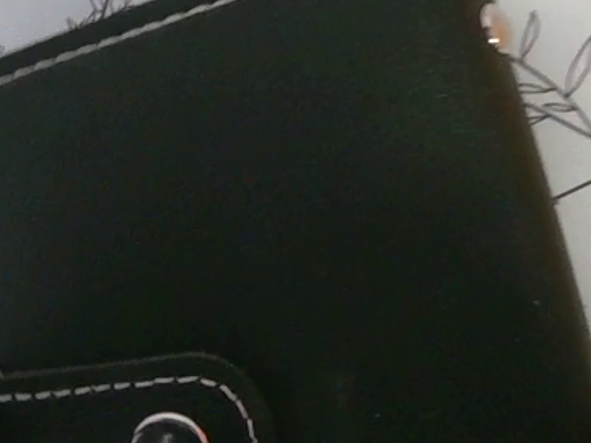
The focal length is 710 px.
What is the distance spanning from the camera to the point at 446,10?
0.272 ft

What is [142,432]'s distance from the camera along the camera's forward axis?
86mm

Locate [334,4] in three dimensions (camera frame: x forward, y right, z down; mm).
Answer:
(84, 5, -26)

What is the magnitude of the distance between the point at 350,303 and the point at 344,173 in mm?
16

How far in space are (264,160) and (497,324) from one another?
0.034m

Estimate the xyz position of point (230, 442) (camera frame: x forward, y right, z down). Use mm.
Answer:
(85, -8, 26)

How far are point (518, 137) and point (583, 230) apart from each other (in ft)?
0.074

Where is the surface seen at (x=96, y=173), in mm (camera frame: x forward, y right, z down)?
(88, -25, -6)

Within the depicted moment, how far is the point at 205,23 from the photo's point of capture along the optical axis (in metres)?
0.086

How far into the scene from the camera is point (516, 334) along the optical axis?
0.085 metres

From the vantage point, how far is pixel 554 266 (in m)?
0.087

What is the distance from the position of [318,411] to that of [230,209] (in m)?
0.027

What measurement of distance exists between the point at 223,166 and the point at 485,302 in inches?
1.40

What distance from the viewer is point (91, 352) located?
9.0cm

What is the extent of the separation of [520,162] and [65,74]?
2.26 inches

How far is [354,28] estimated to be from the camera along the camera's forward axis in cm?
8.4

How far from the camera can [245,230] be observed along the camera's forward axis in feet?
0.284

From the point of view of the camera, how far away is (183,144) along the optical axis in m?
0.087
